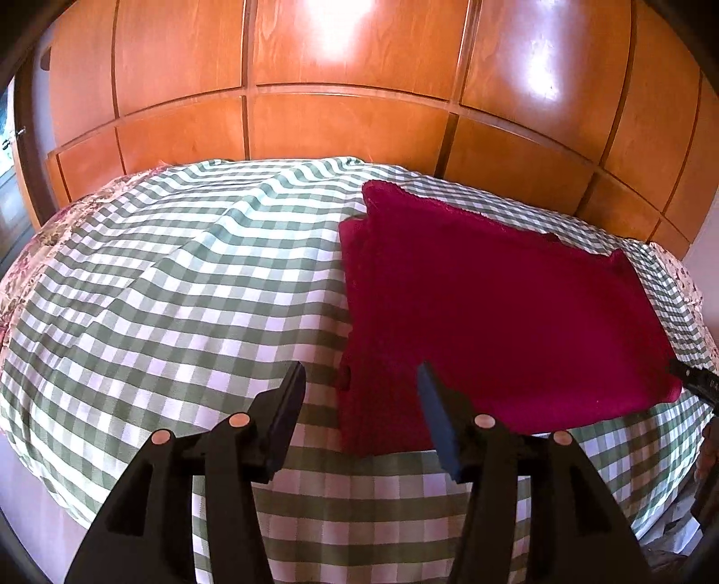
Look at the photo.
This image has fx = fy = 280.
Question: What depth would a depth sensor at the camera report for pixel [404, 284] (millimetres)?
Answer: 227

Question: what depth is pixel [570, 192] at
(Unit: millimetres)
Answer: 474

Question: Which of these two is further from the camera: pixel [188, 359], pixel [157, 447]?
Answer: pixel [188, 359]

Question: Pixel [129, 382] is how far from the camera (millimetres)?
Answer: 151

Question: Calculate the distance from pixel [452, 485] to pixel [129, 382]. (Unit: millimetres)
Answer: 236

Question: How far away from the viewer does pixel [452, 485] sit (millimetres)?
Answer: 138

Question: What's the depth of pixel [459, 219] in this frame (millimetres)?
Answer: 291

